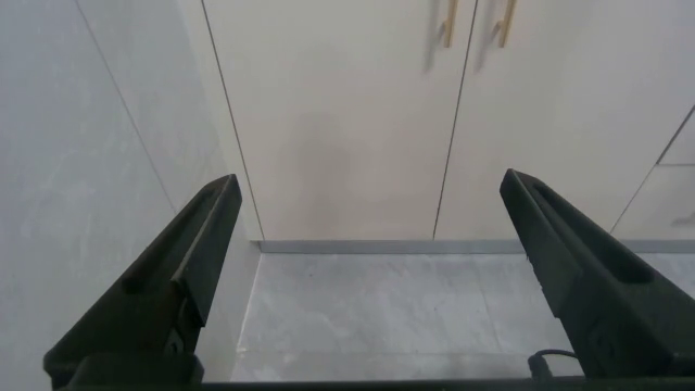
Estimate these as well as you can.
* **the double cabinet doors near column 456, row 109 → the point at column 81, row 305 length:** 58.7 cm
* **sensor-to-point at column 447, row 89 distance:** 58.5 cm
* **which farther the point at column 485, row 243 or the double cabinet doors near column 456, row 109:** The point at column 485, row 243
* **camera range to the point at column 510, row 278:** 86.8 cm
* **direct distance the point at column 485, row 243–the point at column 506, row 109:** 40.9 cm
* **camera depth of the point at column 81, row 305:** 35.0 cm
